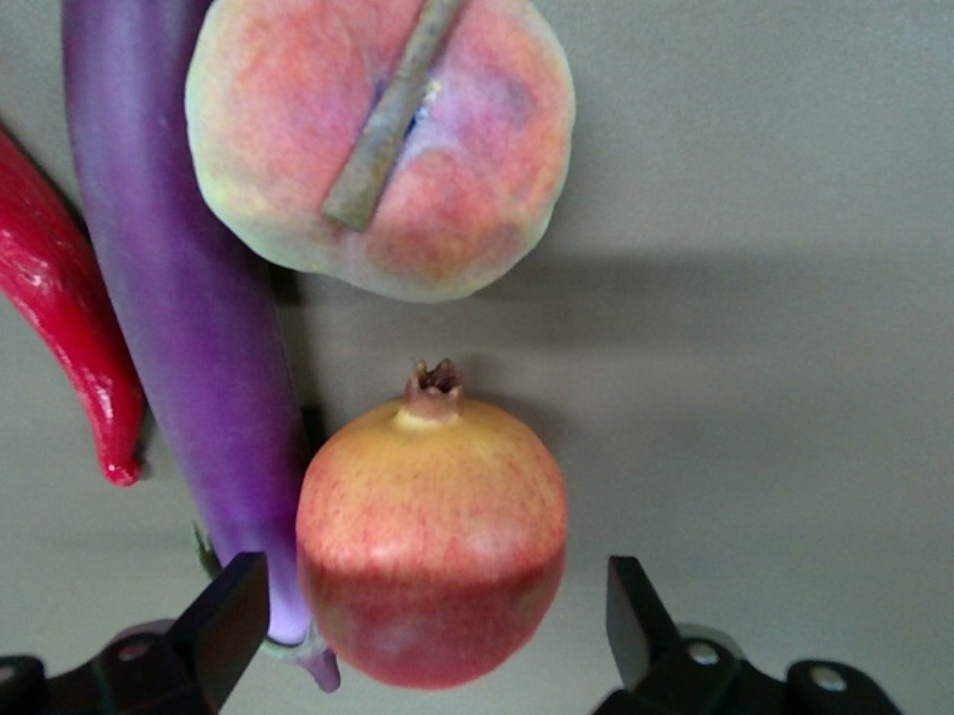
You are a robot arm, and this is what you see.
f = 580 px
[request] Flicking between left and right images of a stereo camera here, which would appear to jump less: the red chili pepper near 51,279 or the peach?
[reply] The red chili pepper
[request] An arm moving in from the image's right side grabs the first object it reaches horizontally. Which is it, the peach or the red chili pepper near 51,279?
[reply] The peach
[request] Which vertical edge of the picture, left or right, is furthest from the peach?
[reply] Right
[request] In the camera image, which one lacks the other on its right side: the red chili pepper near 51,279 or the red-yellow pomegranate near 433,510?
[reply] The red-yellow pomegranate
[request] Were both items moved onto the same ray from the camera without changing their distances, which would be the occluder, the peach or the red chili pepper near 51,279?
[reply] The peach
